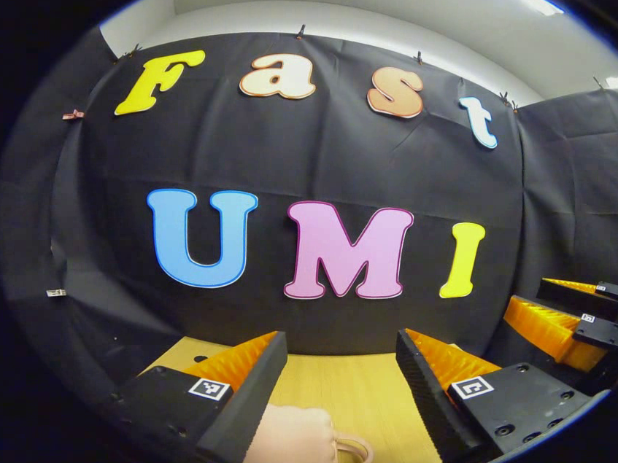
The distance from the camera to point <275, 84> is 0.608 m.
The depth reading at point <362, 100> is 0.635 m.
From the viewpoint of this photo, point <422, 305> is 0.672 m away.
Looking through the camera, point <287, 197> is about 0.619 m away.
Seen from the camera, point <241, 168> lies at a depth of 0.604 m.
